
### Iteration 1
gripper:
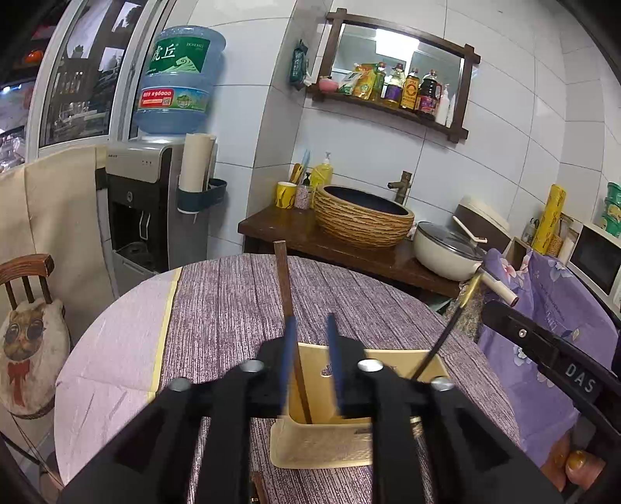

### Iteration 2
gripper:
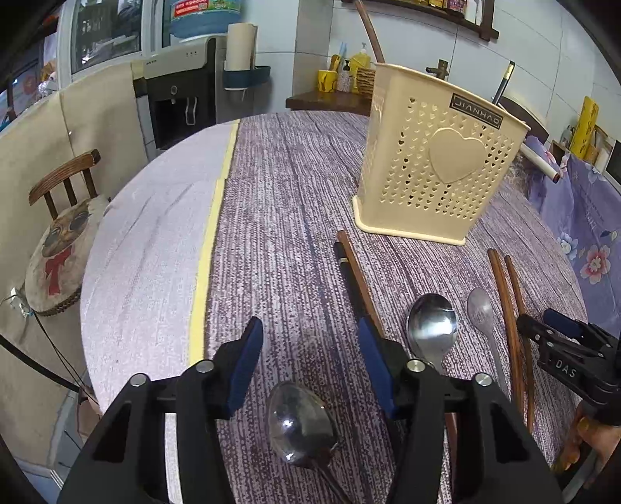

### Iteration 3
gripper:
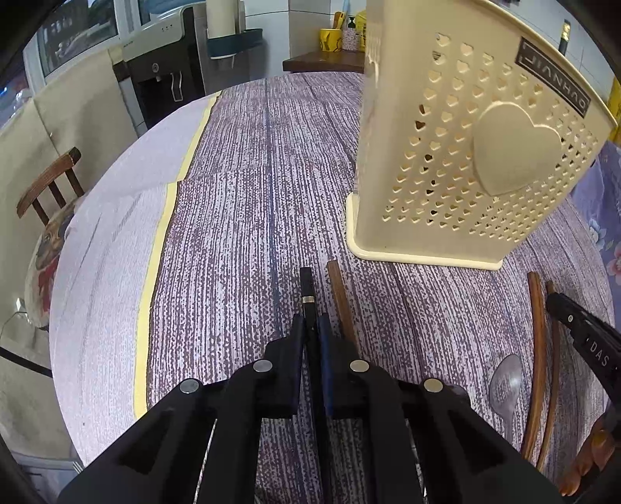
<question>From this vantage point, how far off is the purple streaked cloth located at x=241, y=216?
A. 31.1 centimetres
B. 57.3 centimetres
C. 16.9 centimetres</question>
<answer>C.</answer>
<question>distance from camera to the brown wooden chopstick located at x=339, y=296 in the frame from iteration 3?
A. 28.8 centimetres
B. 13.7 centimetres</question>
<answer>B.</answer>
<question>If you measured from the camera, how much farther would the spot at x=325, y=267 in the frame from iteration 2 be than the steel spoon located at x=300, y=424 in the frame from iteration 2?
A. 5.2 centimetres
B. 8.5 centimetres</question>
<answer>B.</answer>
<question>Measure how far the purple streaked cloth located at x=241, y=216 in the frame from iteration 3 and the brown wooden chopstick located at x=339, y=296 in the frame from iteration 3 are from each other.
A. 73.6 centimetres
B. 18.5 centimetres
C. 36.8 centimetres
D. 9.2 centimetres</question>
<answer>D.</answer>
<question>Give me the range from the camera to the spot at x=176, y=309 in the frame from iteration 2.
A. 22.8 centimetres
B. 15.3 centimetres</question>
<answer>B.</answer>
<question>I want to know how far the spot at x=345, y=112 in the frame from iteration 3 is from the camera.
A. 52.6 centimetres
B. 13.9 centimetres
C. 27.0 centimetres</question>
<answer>C.</answer>
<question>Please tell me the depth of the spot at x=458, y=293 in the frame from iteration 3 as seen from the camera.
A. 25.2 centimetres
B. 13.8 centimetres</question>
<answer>B.</answer>
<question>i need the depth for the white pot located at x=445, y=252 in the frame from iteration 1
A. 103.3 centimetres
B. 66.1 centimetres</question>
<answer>B.</answer>
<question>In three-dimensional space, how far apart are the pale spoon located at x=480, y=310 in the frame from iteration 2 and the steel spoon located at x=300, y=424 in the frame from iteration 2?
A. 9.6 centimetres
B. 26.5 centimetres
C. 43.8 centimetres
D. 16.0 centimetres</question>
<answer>D.</answer>
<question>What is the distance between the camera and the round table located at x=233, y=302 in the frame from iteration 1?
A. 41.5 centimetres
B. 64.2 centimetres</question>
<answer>A.</answer>
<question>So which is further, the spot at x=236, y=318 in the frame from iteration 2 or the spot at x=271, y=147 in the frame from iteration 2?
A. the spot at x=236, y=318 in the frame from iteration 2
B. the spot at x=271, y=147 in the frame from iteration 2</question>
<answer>B.</answer>
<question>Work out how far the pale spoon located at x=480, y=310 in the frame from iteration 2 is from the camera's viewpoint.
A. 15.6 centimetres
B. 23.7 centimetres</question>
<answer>A.</answer>
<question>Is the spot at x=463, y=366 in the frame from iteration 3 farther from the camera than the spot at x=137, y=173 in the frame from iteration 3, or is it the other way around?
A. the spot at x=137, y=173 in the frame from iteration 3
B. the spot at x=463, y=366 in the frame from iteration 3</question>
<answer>A.</answer>
